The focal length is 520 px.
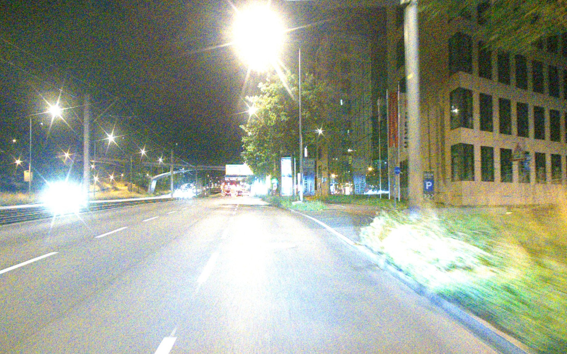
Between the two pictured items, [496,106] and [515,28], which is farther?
[496,106]

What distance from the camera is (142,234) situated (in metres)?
14.3

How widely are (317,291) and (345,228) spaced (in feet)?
29.6

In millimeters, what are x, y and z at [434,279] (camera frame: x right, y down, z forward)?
(2004, 1293, 6899)

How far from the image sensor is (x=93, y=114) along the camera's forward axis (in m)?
35.8

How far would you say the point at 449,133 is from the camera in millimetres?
35182

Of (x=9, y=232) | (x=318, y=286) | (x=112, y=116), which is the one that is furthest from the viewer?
(x=112, y=116)

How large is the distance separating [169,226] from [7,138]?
67.3m

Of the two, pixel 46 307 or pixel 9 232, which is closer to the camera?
pixel 46 307

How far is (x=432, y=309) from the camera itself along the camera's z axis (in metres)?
6.34

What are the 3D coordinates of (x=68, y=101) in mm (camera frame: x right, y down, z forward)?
(-14608, -4885, 35221)

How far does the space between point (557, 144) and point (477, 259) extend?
132ft

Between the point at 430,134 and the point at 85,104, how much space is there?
24.7 metres

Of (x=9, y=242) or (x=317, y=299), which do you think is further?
(x=9, y=242)

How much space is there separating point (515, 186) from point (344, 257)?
103 feet

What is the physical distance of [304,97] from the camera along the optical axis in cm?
4260

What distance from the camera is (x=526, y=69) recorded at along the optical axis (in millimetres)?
39487

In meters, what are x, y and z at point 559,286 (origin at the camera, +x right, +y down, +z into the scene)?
(2.68, 1.01, 5.06)

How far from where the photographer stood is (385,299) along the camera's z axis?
6.79 metres

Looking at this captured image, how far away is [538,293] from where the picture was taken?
5.01 metres

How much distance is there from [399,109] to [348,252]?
26315 millimetres

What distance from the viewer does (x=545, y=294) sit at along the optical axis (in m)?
5.08

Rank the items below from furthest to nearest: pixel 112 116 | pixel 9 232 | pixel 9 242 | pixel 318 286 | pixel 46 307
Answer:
pixel 112 116, pixel 9 232, pixel 9 242, pixel 318 286, pixel 46 307
